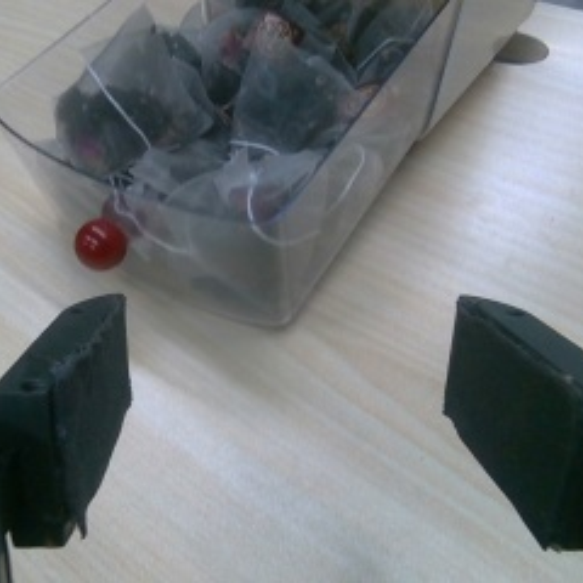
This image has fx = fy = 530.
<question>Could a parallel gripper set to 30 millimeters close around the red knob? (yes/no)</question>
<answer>Yes</answer>
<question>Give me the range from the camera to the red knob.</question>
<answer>172 millimeters</answer>
